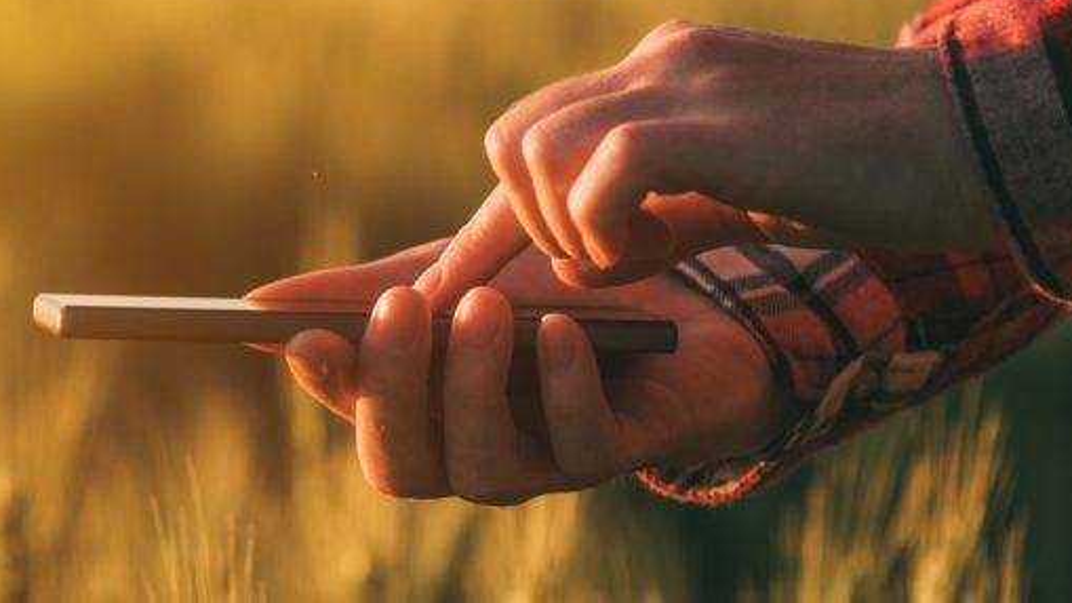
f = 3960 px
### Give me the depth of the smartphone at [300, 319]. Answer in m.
0.899

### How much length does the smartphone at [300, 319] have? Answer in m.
0.142

